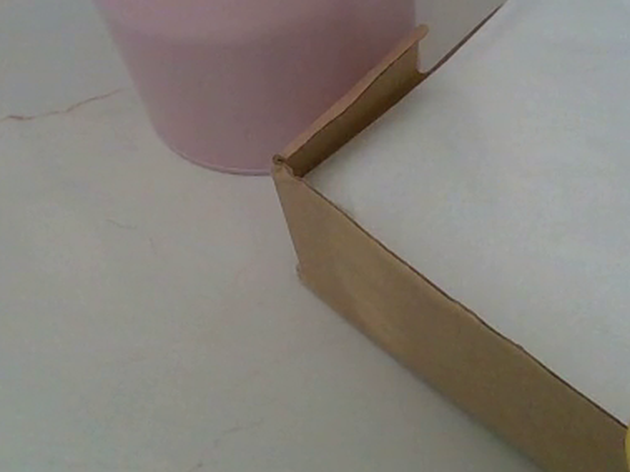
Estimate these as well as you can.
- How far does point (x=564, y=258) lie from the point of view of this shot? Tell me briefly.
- The z-distance from the camera to point (x=564, y=258) is 5.9 inches.
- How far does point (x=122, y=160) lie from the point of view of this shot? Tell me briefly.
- The z-distance from the camera to point (x=122, y=160) is 9.2 inches.
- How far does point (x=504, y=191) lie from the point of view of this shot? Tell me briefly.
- The z-distance from the camera to point (x=504, y=191) is 6.4 inches.
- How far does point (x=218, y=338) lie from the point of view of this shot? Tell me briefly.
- The z-distance from the camera to point (x=218, y=338) is 7.4 inches.
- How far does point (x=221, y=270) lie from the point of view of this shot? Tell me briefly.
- The z-distance from the camera to point (x=221, y=270) is 7.9 inches.
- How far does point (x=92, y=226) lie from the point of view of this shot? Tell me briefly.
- The z-distance from the camera to point (x=92, y=226) is 8.6 inches.
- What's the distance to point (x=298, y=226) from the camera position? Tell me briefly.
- Looking through the camera, point (x=298, y=226) is about 6.4 inches away.
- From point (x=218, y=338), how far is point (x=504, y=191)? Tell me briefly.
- The segment joining point (x=218, y=338) and point (x=504, y=191) has a length of 3.5 inches.
